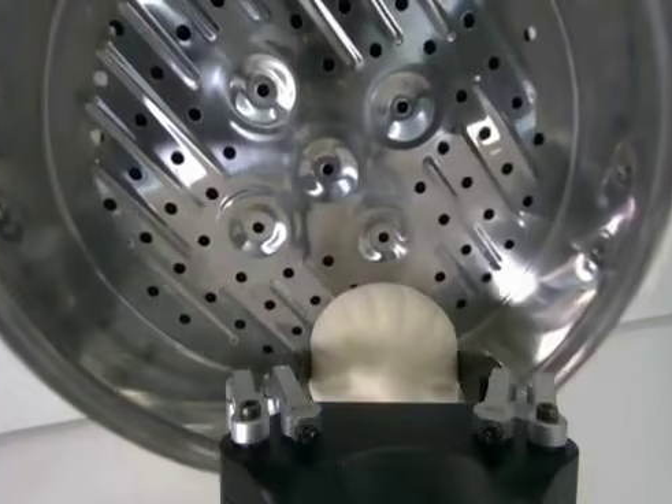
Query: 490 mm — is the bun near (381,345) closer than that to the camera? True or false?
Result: True
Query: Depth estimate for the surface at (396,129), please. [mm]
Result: 241 mm
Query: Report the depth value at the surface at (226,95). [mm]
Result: 231 mm
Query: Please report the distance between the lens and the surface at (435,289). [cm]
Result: 27.6 cm
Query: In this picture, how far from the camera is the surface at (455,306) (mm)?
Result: 280 mm
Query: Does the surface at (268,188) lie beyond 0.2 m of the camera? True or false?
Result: True
